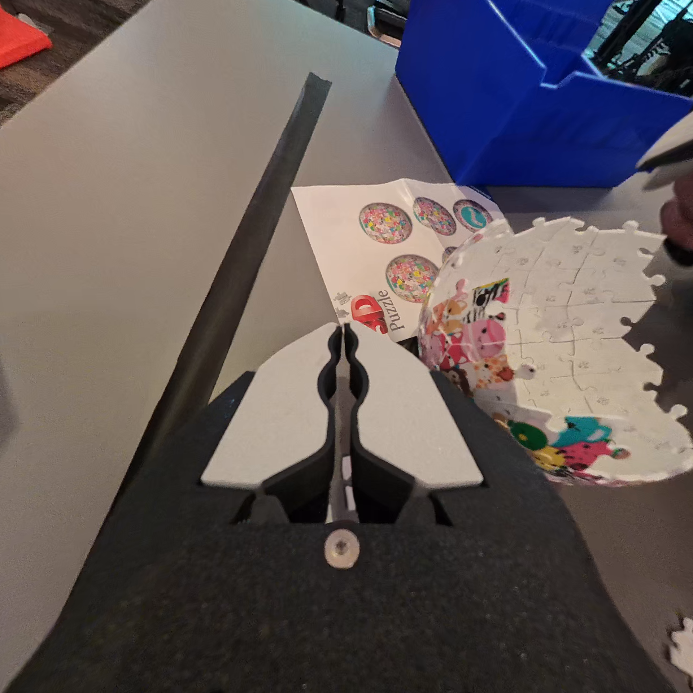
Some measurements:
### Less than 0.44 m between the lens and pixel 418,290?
Yes

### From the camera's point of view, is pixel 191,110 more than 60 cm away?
No

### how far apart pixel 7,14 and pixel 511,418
Approximately 188.4 cm

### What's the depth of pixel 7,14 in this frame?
Approximately 98.4 cm

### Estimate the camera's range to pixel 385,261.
Approximately 23.0 cm

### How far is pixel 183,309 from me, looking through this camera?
Approximately 17.4 cm

